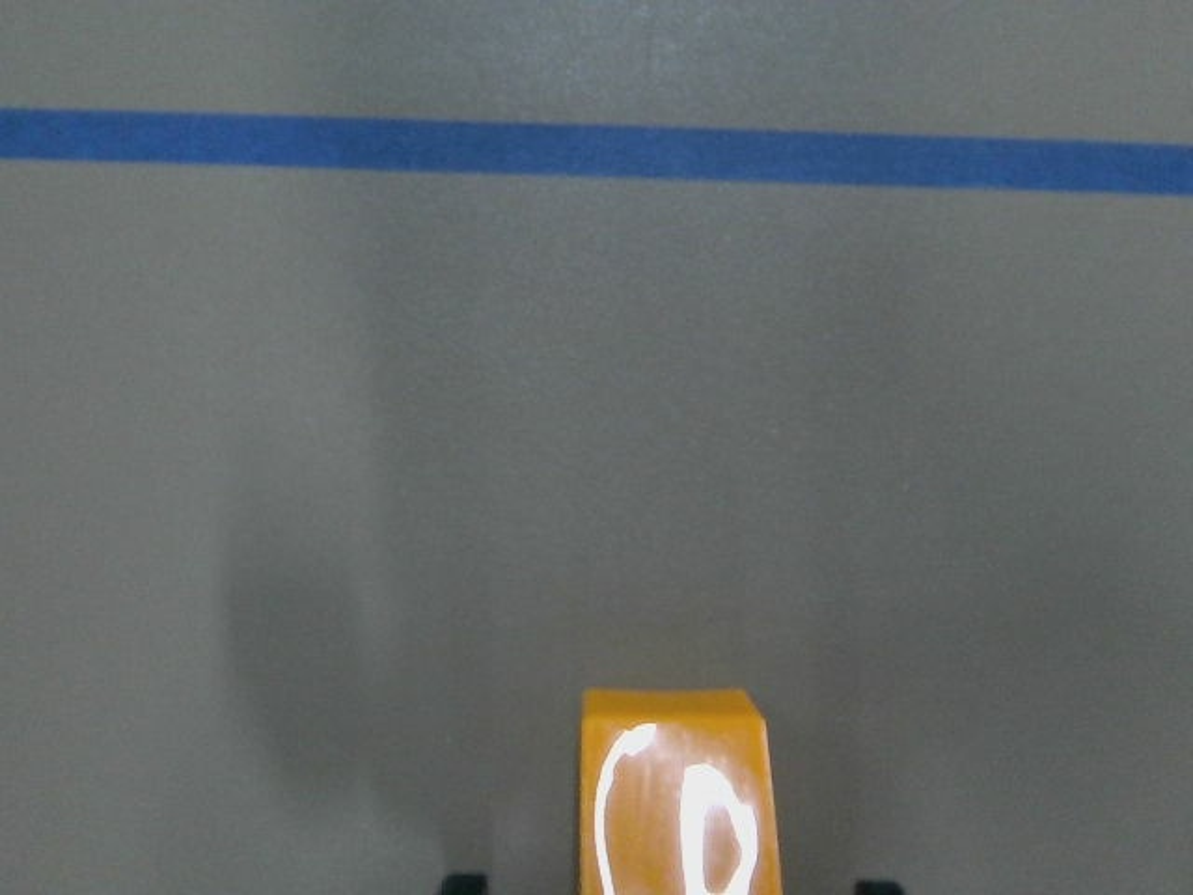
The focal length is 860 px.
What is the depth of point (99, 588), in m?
0.16
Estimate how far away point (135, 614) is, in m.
0.16
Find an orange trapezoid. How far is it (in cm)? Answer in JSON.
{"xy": [675, 791], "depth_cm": 13.7}
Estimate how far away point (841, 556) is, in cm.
16.4
